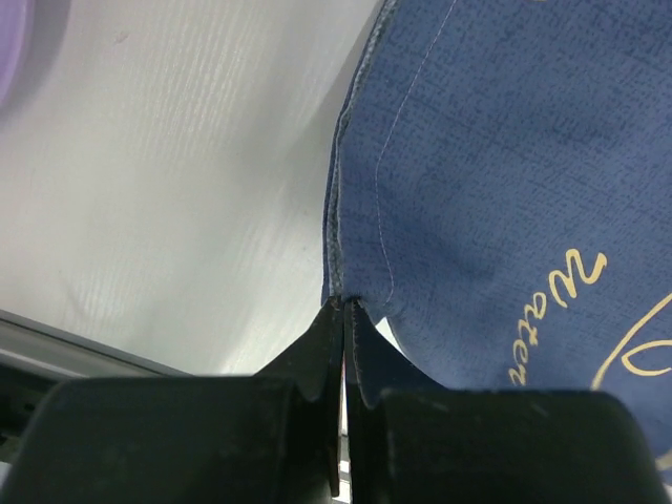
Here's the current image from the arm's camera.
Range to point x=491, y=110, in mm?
177 millimeters.
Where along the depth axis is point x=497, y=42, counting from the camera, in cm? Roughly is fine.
17 centimeters.
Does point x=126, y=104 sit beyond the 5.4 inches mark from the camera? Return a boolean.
True
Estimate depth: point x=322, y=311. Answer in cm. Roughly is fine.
12 centimeters.
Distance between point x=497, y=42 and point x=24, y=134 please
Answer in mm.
208 millimeters.
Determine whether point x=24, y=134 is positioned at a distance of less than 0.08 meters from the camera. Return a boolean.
False
